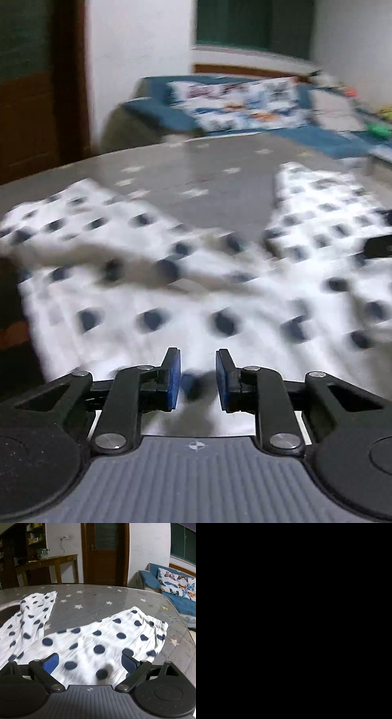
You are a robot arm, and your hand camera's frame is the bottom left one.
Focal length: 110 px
The camera sees pixel (32,699) at a depth of 3.8 cm.
The depth at the wooden side table located at (54,563) is 134.0 cm.
The picture puts the grey star-print table located at (90,601) at a depth of 35.7 cm.
The distance from the camera to pixel (31,624) is 25.5 cm.
Pixel (99,546) is at a depth of 192.2 cm.
Of pixel (39,591) and pixel (66,603), nearest the camera position is pixel (66,603).
Seen from the camera, pixel (69,594) lies at a depth of 41.1 cm.
Pixel (87,649) lies at roughly 19.4 cm from the camera.
